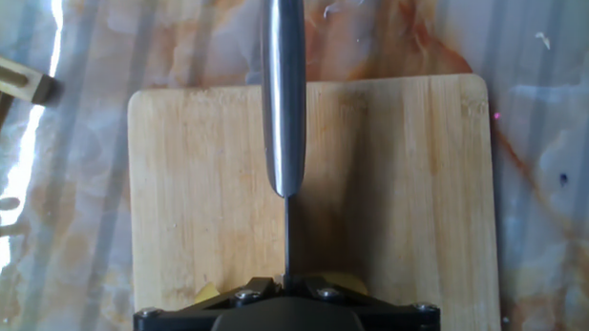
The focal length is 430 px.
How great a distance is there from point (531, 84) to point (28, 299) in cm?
37.3

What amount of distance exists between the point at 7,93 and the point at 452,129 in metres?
0.297

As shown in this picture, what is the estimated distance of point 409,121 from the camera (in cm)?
28.0

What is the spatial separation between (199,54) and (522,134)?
0.229m

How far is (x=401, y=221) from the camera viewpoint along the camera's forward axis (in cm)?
28.0

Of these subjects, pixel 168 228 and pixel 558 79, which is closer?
pixel 168 228

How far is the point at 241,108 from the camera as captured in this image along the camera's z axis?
0.911 ft

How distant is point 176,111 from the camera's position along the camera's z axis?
0.904 ft

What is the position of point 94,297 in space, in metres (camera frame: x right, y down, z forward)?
(-0.135, 0.089, 0.292)

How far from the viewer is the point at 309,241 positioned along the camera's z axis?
0.913ft

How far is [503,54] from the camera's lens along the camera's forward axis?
29.9 cm

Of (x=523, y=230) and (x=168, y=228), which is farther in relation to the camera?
(x=523, y=230)

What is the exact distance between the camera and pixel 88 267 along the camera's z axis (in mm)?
292

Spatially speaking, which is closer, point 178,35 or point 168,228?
point 168,228

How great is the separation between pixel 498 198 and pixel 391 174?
82mm

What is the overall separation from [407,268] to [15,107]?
28.2 cm

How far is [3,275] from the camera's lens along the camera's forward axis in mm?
291

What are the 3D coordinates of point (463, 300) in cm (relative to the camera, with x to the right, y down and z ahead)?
(10.9, 8.7, 28.0)

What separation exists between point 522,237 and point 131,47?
29.9 centimetres

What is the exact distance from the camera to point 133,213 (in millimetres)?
274

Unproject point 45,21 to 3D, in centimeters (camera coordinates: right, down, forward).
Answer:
(-16.9, -9.8, 29.4)
